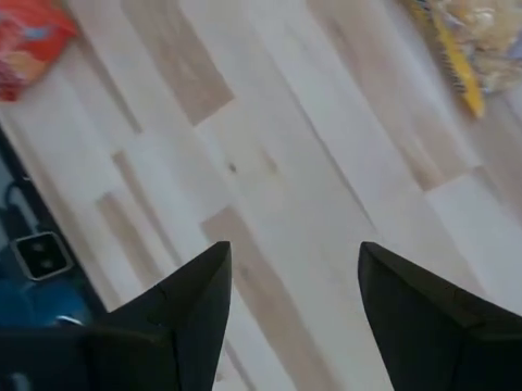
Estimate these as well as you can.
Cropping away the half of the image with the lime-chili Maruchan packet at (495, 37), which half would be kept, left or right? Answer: left
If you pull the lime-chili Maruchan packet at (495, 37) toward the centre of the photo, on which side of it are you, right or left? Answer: left
